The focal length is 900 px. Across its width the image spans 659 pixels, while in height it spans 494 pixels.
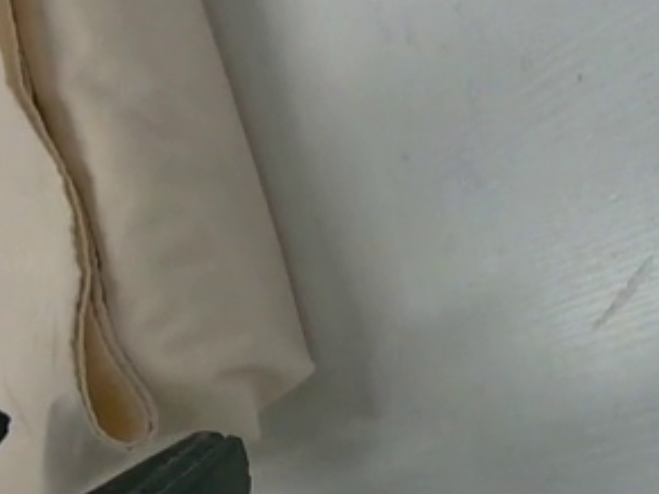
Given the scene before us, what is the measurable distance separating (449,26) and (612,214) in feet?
0.283

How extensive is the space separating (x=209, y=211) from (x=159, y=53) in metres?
0.059

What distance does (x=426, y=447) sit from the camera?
30.5 cm

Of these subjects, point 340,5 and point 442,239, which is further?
point 340,5

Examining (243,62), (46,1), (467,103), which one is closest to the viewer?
(467,103)

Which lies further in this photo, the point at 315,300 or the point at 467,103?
the point at 315,300

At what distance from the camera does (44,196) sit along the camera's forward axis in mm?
321

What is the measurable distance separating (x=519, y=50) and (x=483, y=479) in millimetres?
138

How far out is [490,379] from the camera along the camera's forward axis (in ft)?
0.938

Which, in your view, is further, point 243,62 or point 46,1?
point 243,62

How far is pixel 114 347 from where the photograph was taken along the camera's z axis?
0.295 m

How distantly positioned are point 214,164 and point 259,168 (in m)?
0.039

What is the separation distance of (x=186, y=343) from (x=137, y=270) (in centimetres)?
2.8

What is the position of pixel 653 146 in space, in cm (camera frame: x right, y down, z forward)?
(9.2, -2.9, 24.6)

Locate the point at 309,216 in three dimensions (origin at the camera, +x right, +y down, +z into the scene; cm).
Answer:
(-0.7, -1.1, 34.2)

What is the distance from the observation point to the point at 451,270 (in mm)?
296

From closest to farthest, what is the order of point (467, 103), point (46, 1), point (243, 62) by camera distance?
point (467, 103) < point (46, 1) < point (243, 62)

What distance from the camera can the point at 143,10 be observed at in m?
0.330

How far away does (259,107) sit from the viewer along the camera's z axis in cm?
36.0

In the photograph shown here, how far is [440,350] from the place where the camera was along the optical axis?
30.0 cm

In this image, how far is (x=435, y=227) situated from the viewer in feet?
0.987

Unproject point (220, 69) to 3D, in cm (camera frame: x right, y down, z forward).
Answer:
(-3.9, -6.6, 35.1)
